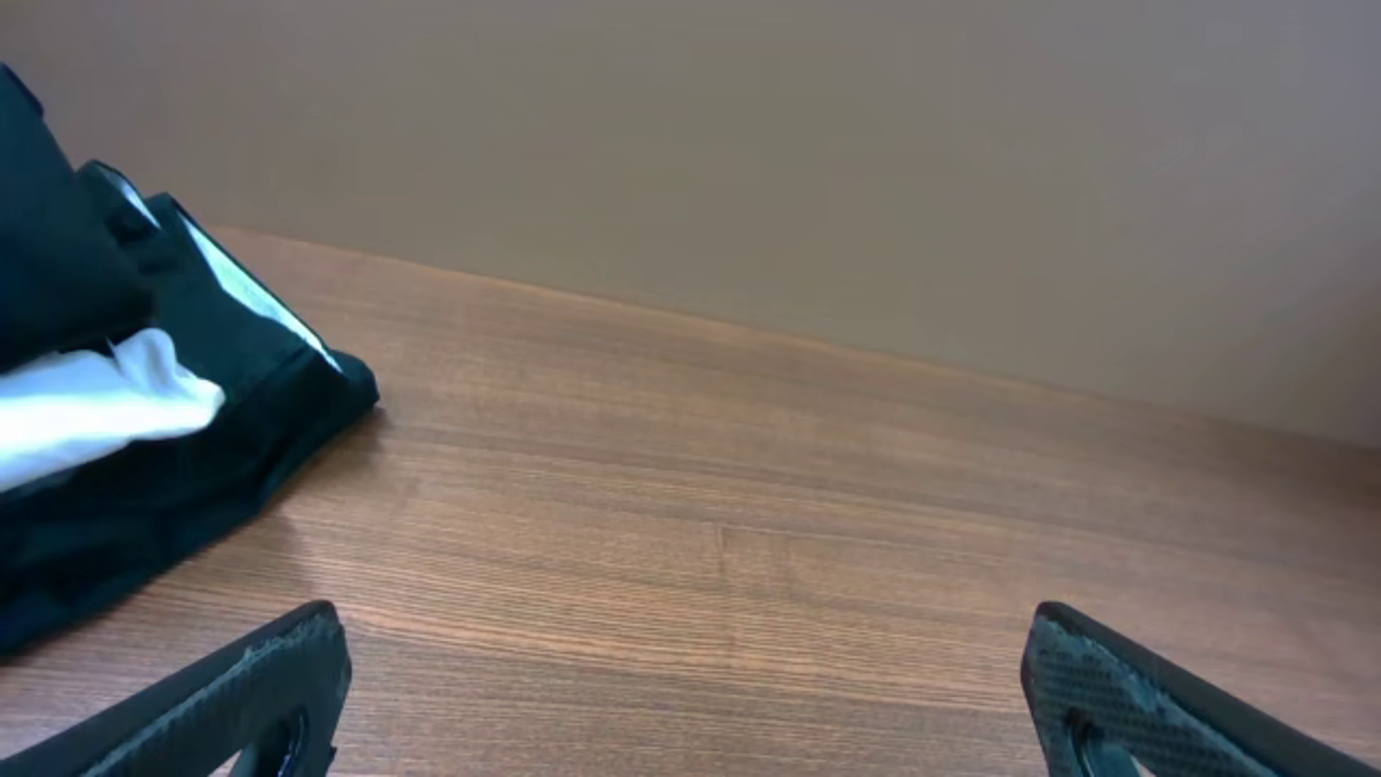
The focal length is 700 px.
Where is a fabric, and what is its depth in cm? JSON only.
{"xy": [89, 402], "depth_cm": 24.3}
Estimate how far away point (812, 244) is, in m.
0.59
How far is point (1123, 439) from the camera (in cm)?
61.9
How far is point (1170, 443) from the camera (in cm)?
63.4
